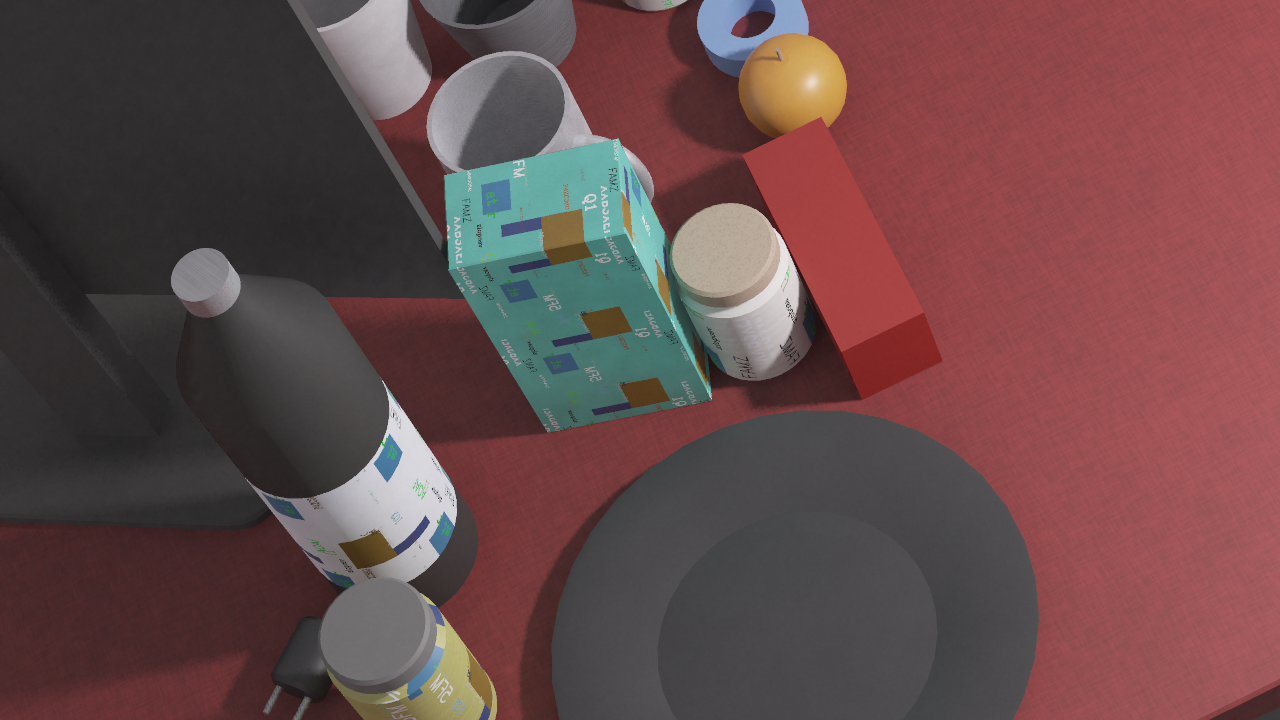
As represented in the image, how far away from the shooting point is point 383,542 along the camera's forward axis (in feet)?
5.878

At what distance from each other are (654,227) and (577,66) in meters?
0.239

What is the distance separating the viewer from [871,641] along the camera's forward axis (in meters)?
1.781

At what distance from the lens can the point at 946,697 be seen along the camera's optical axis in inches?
68.87

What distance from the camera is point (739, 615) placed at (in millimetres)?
1809

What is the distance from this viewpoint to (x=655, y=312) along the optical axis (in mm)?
1797

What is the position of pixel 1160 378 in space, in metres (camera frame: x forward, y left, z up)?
(1.817, -0.282, -0.010)

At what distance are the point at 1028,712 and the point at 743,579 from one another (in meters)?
0.176

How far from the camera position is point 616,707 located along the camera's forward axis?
179.4 cm

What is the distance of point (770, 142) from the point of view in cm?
189.0

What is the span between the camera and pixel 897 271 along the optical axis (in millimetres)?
1827

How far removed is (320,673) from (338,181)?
0.295 meters

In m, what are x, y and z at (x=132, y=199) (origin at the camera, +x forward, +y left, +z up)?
(1.760, 0.266, 0.084)

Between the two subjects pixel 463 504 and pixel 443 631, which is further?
pixel 463 504

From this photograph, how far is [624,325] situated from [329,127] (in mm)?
228

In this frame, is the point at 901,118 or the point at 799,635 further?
the point at 901,118

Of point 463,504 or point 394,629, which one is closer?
point 394,629

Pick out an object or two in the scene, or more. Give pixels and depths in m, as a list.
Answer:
- block [843,258]: 1.840 m
- bottle [317,430]: 1.691 m
